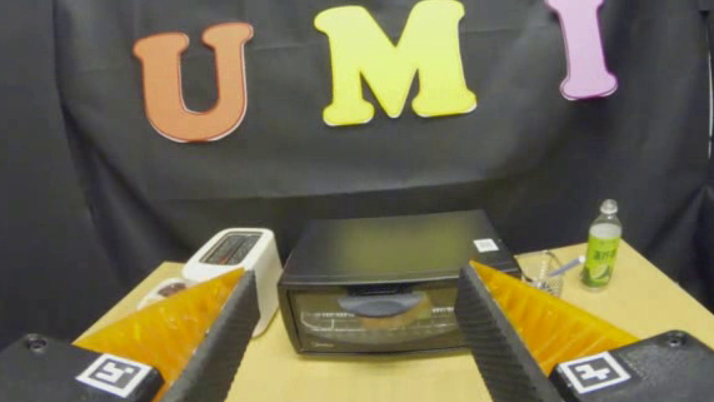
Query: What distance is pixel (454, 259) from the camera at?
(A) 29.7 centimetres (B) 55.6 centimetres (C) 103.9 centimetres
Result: B
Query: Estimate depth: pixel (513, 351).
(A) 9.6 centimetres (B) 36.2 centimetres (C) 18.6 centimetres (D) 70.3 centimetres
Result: A
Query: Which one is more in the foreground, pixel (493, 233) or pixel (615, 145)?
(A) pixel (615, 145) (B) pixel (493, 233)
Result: B
